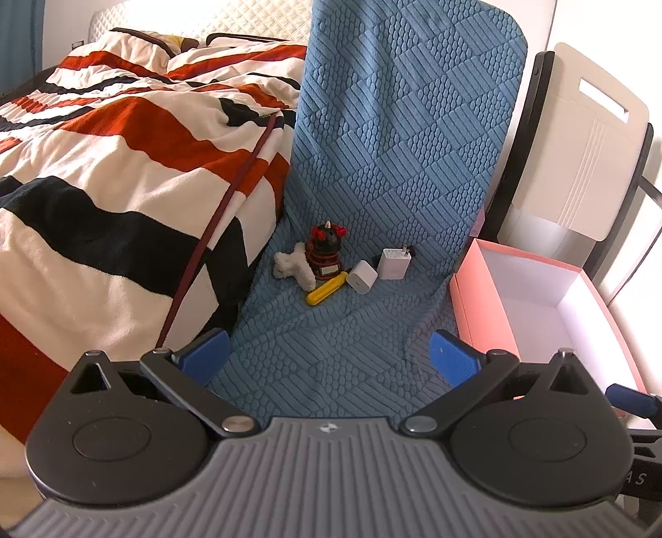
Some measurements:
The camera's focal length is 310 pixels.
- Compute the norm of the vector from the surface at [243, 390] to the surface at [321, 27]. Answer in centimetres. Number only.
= 55.7
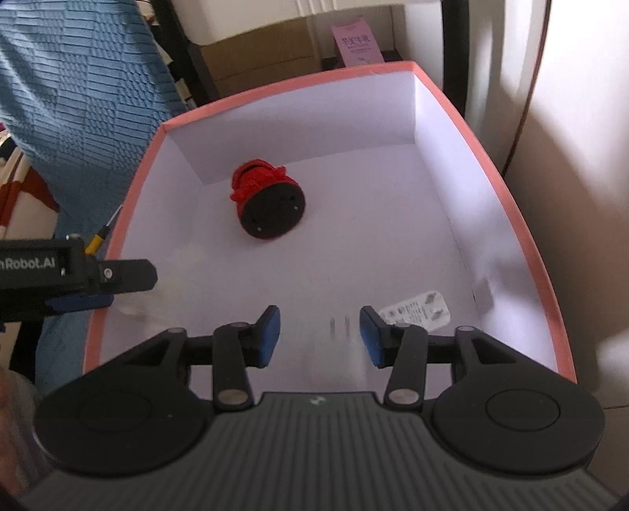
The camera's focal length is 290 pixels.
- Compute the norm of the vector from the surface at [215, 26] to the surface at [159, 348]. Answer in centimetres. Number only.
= 30.1
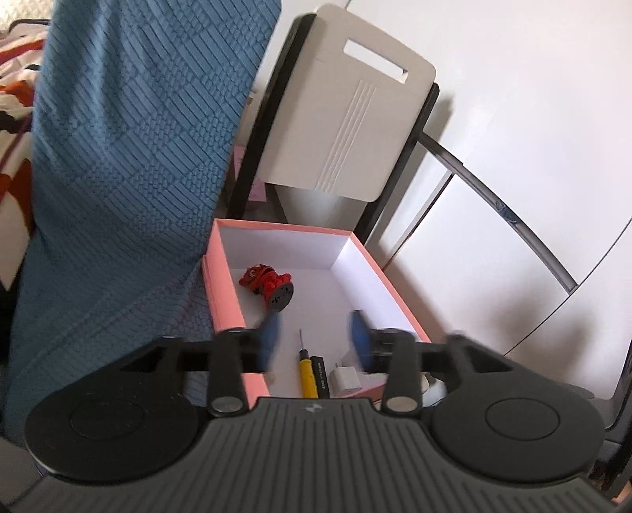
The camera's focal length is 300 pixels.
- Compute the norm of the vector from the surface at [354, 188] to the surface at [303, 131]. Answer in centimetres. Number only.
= 16.7
